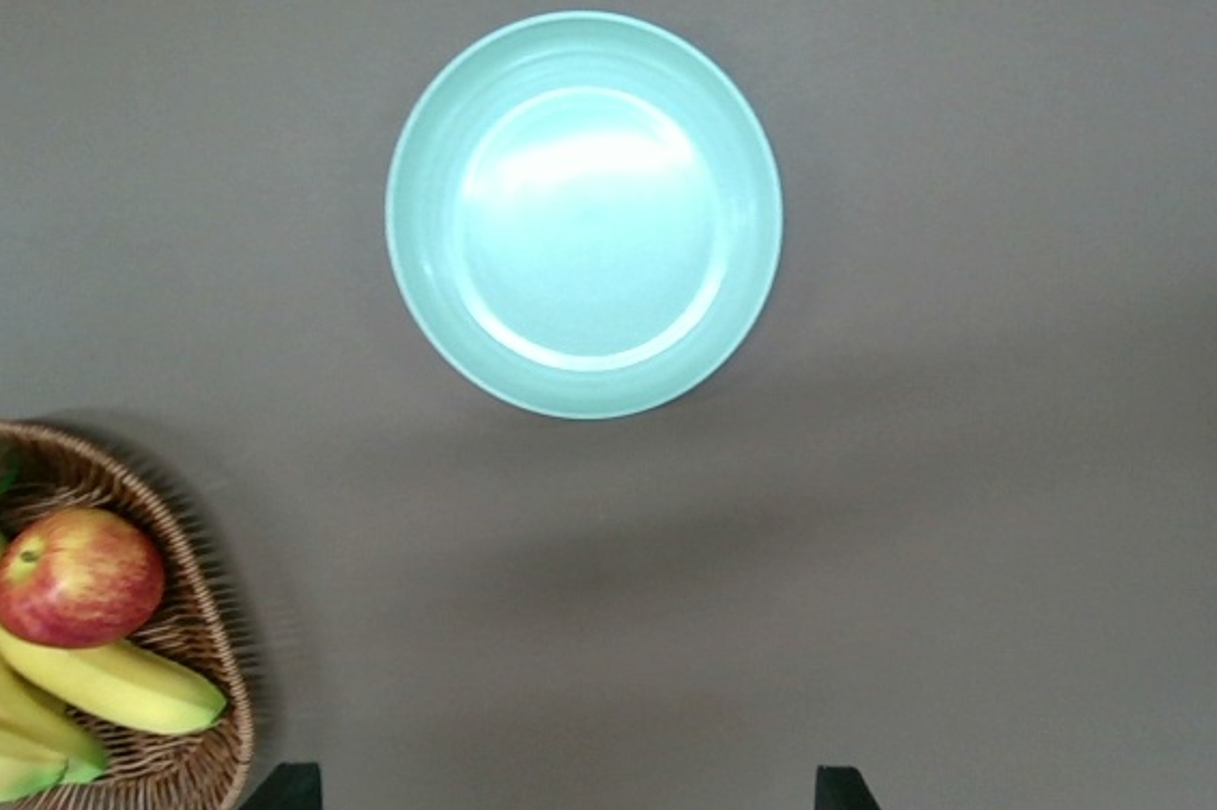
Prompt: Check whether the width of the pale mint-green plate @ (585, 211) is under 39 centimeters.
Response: yes

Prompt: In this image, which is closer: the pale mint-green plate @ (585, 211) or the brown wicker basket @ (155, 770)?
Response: That's the pale mint-green plate.

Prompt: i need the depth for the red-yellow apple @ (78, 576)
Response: About 41.6 centimeters from the camera.

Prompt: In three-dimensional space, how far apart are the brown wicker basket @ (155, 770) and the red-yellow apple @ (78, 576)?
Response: Straight line: 17.0 centimeters.

